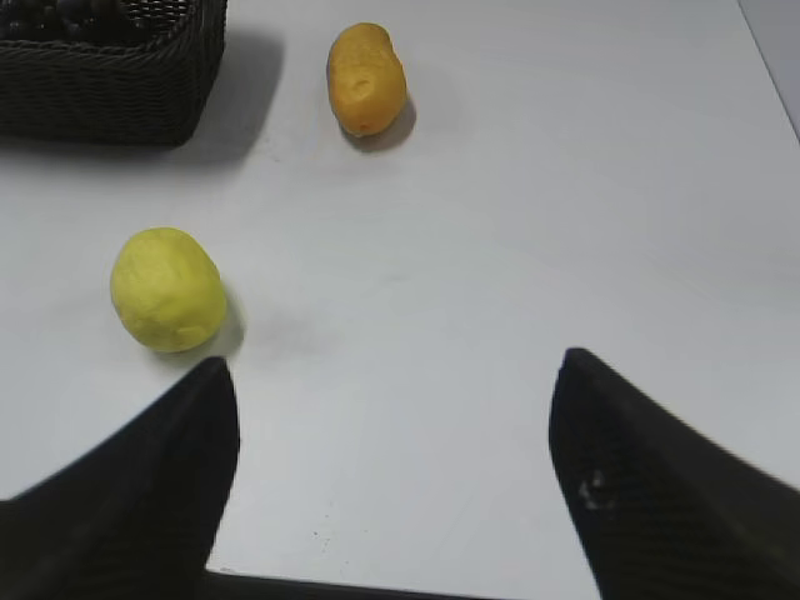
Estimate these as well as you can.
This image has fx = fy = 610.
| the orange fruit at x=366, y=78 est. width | 6.2 centimeters. |
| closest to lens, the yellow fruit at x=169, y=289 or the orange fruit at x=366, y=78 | The yellow fruit. |
